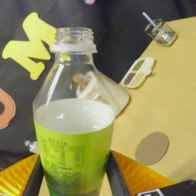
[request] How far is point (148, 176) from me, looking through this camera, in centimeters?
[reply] The camera is 9.9 cm from point (148, 176).
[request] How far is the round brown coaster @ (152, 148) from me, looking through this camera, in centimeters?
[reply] The camera is 37.3 cm from the round brown coaster @ (152, 148).
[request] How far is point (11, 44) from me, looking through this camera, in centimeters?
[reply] The camera is 75.2 cm from point (11, 44).
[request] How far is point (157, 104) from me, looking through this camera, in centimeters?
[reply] The camera is 48.0 cm from point (157, 104).
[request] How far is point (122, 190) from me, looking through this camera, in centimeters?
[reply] The camera is 8.6 cm from point (122, 190).
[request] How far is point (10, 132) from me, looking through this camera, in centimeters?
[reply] The camera is 84.8 cm from point (10, 132).
